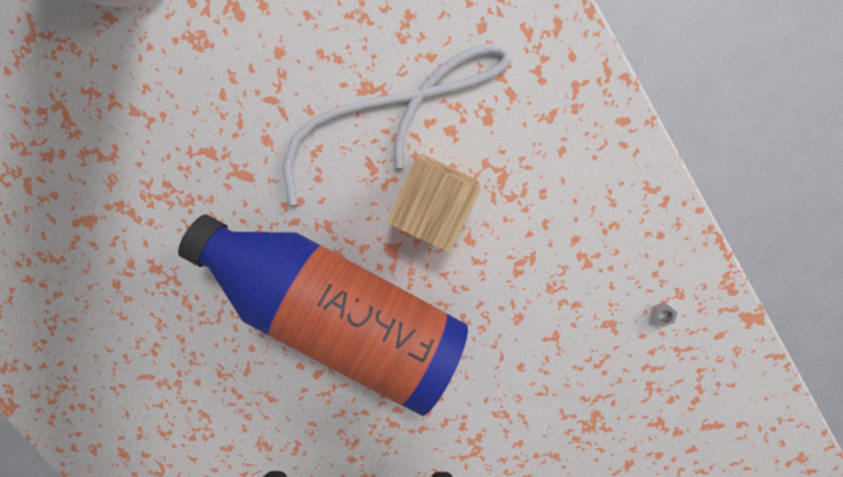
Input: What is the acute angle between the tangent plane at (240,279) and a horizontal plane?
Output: ~29 degrees
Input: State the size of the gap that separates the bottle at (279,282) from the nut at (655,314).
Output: ~12.0 cm
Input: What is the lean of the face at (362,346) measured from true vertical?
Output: ~81 degrees
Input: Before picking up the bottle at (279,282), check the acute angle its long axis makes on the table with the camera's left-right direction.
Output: ~29 degrees
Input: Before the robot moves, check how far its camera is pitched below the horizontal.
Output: ~74 degrees
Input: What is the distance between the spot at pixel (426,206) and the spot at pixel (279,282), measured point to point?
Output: ~9.1 cm
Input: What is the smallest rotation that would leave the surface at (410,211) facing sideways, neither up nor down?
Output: ~90 degrees
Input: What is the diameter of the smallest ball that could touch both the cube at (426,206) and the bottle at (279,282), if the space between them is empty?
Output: ~3.6 cm
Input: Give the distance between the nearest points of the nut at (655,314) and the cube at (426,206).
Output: ~13.8 cm
